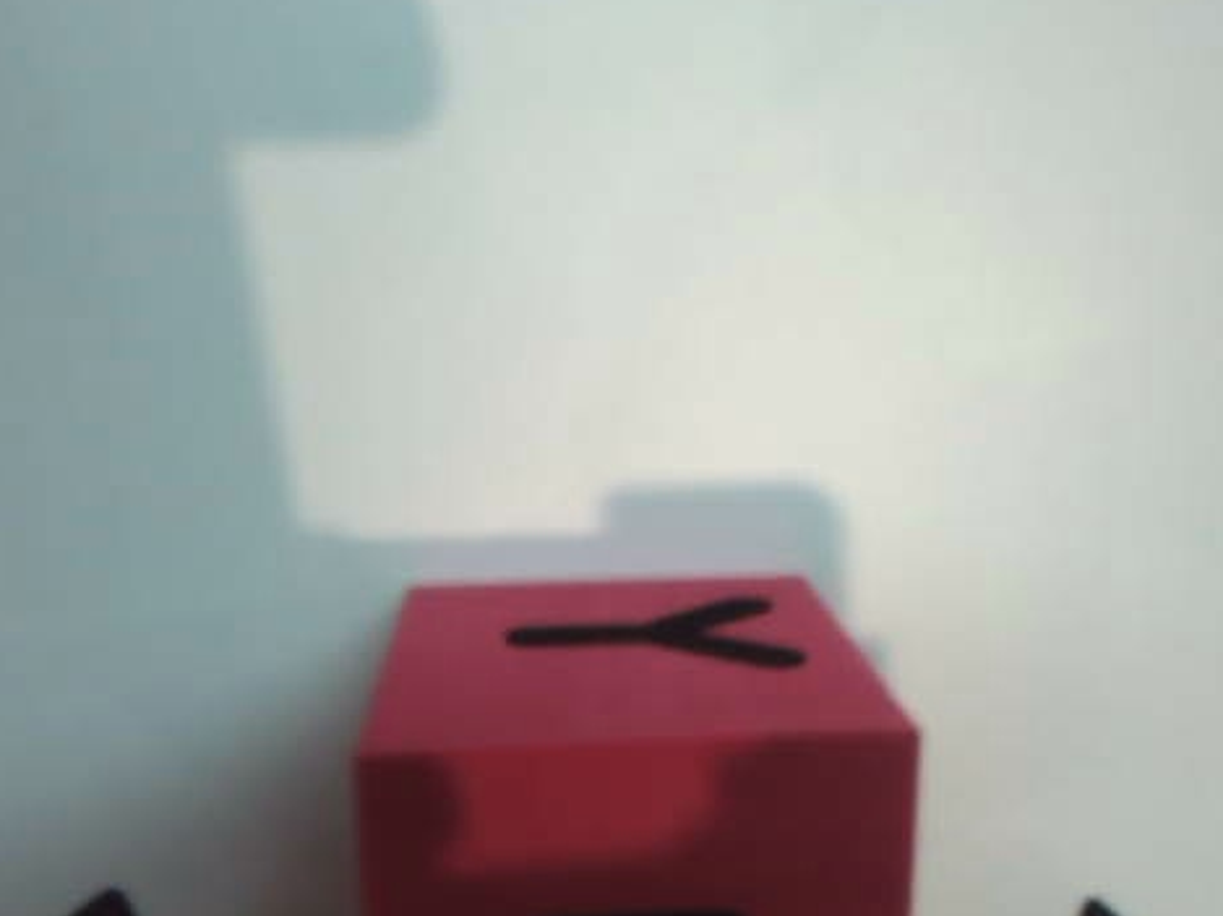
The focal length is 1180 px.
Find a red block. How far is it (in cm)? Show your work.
Position in the image: (637, 789)
Opposite edges: (361, 833), (911, 833)
Apparent span = 911 - 361 = 550 px
Physical span ~ 4.9 cm
Distance = focal length * physical span / apparent span = 1180 * 4.9 / 550 = 10.5 cm
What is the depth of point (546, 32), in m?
0.135
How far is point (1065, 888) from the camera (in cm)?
17.1
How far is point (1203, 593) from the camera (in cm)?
16.4
